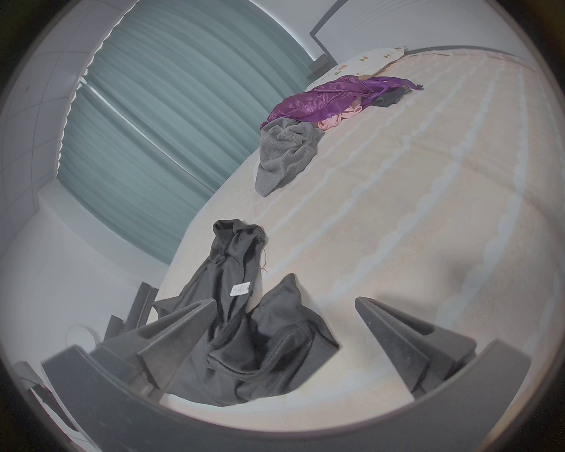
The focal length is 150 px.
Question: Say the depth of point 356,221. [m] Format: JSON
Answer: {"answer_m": 0.161}

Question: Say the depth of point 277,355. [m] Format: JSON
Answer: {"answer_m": 0.099}

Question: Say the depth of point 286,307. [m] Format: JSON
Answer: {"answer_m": 0.146}

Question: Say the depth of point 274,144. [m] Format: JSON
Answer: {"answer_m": 0.322}

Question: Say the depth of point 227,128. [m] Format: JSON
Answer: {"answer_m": 1.252}

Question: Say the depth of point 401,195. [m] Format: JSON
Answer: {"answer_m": 0.136}

